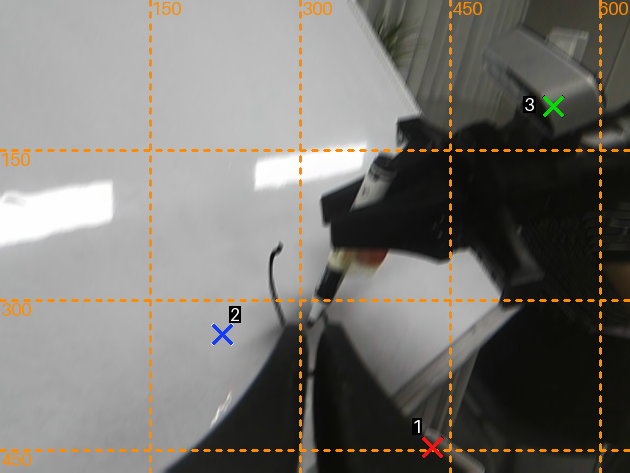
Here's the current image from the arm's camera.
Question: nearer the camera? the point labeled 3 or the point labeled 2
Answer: point labeled 3

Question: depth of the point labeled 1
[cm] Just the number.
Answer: 7.0

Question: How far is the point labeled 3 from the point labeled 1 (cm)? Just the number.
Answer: 21.6

